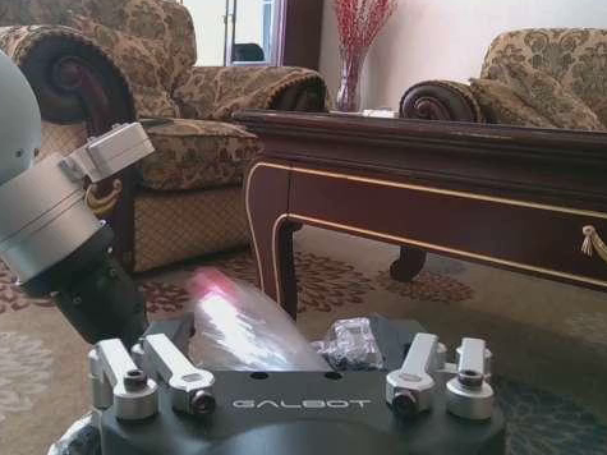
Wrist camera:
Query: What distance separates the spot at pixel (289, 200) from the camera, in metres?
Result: 0.981
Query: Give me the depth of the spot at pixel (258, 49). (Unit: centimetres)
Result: 319.9
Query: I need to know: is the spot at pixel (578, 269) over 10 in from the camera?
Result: Yep.
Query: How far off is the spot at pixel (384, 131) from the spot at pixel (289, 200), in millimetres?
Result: 250
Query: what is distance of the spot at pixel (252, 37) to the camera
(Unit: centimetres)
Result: 321.7
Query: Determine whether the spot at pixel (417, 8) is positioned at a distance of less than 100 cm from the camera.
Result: Nope.
